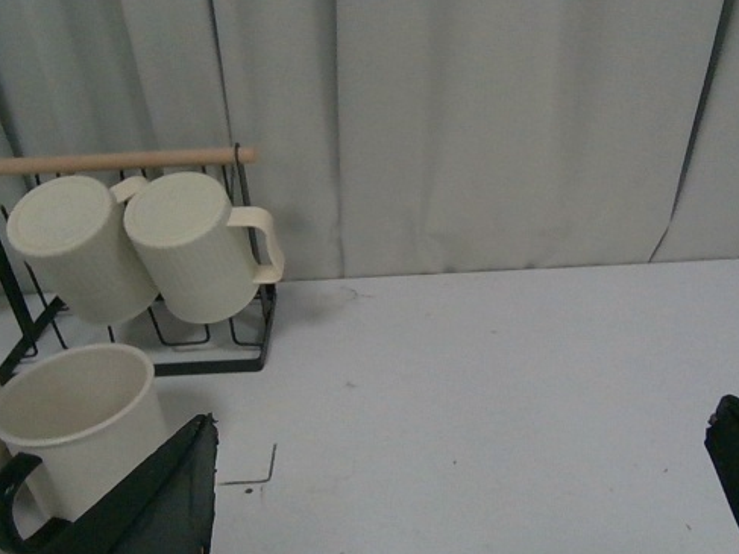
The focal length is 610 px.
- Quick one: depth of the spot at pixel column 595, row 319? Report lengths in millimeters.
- ~575mm.
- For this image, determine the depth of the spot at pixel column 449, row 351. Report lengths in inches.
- ~21.3in.
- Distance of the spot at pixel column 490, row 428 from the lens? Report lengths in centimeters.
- ~45.7cm.
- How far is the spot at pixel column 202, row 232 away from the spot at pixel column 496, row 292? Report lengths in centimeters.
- ~32.2cm.
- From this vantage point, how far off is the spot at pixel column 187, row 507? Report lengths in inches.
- ~3.4in.
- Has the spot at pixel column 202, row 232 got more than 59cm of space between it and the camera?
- No.
